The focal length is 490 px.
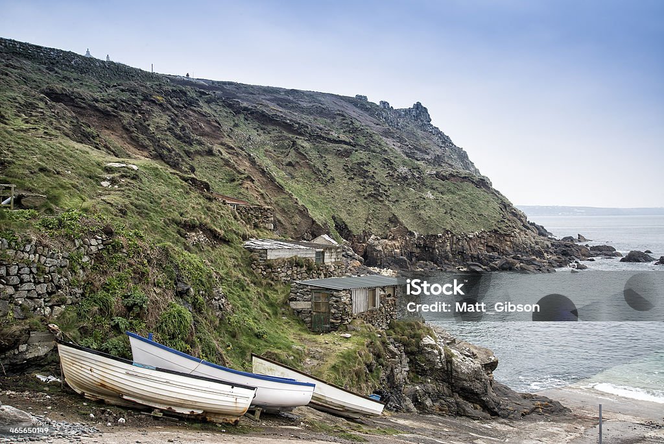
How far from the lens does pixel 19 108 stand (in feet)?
112

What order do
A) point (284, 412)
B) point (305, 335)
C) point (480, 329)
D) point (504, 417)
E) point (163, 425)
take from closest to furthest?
1. point (163, 425)
2. point (284, 412)
3. point (305, 335)
4. point (504, 417)
5. point (480, 329)

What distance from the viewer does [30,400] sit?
8.72 meters

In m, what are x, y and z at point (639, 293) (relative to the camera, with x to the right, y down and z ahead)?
(37.57, 8.75, 59.28)

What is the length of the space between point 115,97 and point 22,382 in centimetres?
5720

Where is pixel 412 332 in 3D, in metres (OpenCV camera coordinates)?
(3.63, 4.97, 21.84)

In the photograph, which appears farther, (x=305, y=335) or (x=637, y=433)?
(x=637, y=433)

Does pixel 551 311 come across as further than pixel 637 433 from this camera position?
Yes

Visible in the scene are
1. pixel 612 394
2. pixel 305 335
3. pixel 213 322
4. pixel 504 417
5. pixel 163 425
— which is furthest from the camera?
pixel 612 394

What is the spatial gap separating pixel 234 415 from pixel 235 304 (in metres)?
7.43

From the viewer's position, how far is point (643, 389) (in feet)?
98.2

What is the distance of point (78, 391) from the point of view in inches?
371

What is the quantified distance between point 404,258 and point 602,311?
30.4m

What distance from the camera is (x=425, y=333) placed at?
22.1 metres

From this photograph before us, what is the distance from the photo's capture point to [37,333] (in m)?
10.0

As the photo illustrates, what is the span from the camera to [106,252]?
12359 millimetres

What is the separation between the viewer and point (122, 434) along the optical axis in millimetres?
8109

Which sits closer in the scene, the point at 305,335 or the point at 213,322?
the point at 213,322

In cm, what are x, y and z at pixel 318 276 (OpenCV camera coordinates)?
(-65, 255, 2259)

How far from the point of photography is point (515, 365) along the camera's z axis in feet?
112

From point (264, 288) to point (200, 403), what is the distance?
10.7 meters

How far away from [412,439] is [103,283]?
29.6 ft

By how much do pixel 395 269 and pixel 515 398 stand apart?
1910 inches
